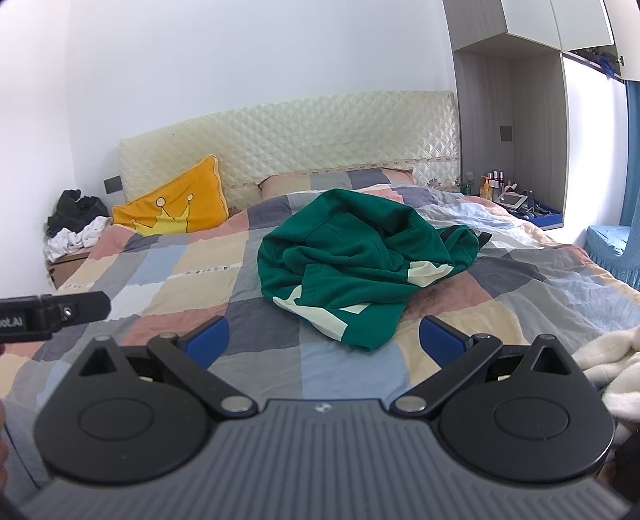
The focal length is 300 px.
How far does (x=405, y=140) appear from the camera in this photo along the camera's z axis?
53.94 inches

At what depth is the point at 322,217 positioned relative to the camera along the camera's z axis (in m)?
0.683

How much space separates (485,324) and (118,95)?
77.13 inches

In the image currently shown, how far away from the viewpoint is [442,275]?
54.1 centimetres

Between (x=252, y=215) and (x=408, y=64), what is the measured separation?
1140 mm

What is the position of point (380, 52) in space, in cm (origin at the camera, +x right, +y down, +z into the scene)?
(29.2, -102.7, 129.5)

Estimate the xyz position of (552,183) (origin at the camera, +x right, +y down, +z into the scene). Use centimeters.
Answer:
(119.7, -33.7, 119.2)

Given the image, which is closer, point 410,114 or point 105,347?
point 105,347

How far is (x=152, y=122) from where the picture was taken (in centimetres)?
133.2

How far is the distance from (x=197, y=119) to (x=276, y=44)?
22.27 inches

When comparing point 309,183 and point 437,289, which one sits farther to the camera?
point 309,183

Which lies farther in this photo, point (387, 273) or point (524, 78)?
point (524, 78)

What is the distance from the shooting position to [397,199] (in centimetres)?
108.8

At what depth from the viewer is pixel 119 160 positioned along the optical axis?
4.305 feet

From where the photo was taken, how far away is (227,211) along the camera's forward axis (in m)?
1.315

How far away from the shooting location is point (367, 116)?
1.333 m

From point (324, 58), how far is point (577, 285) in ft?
4.751
